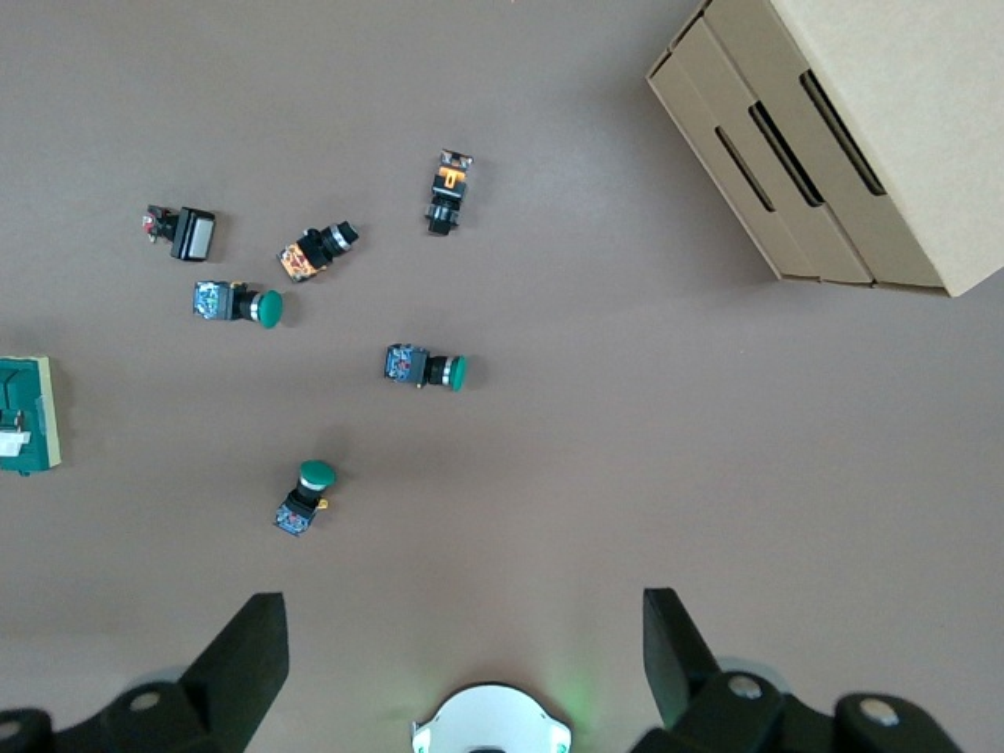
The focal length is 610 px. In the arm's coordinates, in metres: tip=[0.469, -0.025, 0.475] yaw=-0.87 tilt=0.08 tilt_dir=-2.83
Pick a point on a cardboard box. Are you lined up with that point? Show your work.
Cardboard box: pixel (844, 121)
Going straight down, the gripper lands at: (504, 348)
Gap right in the picture ≈ 0.207 m
Gap up in the picture ≈ 0.168 m
Picture right, in the arm's axes = (cos(yaw), sin(yaw)) = (cos(-0.87), sin(-0.87)) = (0.645, -0.764)
Picture up, in the arm's axes = (-sin(yaw), cos(yaw)) = (0.764, 0.645)
Move = gap right · picture right + gap up · picture up = 0.207 · (0.645, -0.764) + 0.168 · (0.764, 0.645) = (0.262, -0.050) m
Goal = tip + move = (0.469, -0.025) + (0.262, -0.050) = (0.731, -0.075) m
Length of the move = √(0.262² + (-0.050)²) = 0.267 m
Lined up (within 0.02 m)? 0.267 ≥ 0.02, so no
